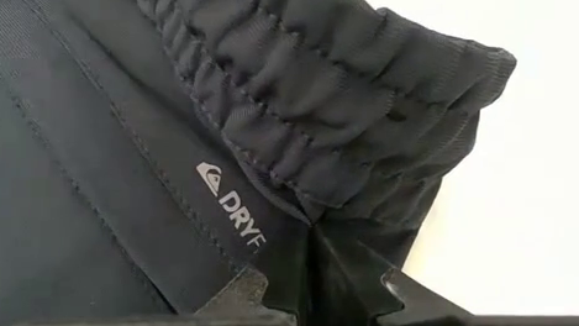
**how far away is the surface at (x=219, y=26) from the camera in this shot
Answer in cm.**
10 cm

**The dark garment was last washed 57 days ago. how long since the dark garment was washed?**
57 days

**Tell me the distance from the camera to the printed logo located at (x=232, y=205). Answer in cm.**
12 cm

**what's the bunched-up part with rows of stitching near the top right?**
It's a gathered elastic band on the garment.

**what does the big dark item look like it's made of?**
woven fabric

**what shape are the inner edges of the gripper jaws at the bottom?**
They're jagged, with angular notches and points.

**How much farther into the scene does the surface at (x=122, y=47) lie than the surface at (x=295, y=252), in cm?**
5 cm

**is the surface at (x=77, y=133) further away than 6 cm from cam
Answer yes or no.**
Yes

